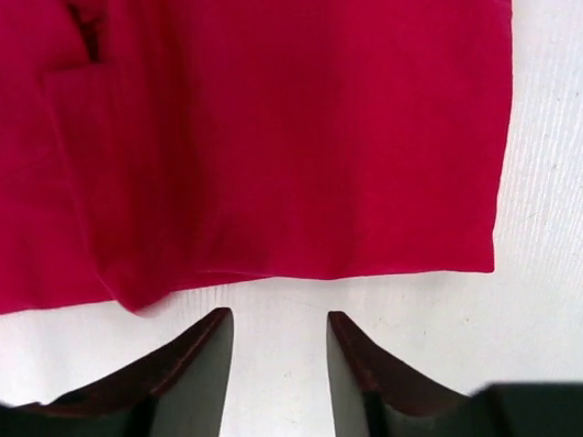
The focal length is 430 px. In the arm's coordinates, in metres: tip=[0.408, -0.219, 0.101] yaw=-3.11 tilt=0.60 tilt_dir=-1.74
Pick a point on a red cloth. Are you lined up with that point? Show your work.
Red cloth: at (254, 137)
Where the gripper would land if it went straight down: (268, 272)
Offset right in the image ≈ -0.005 m
Offset up in the image ≈ 0.061 m
Image right, in the arm's axes = (cos(yaw), sin(yaw)) = (cos(-3.11), sin(-3.11)) = (-1.000, -0.032)
Image up, in the arm's axes = (-sin(yaw), cos(yaw)) = (0.032, -1.000)
Move = offset right × image right + offset up × image up = -0.005 × (-1.000, -0.032) + 0.061 × (0.032, -1.000) = (0.007, -0.061) m
New position = tip + move = (0.408, -0.219) + (0.007, -0.061) = (0.415, -0.280) m
Distance to move = √(0.007² + (-0.061)²) = 0.061 m
Lined up (within 0.02 m)? 0.061 ≥ 0.02, so no
